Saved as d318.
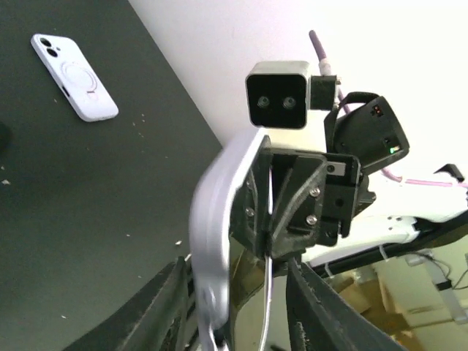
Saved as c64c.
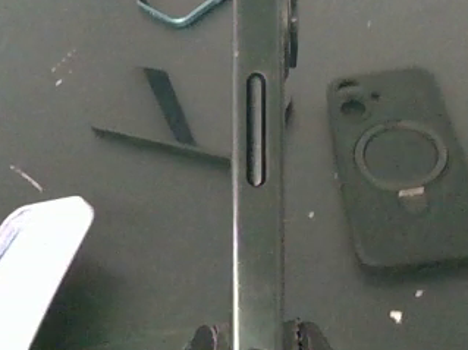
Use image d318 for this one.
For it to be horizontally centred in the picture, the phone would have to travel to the right.
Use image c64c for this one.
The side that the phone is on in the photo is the right.
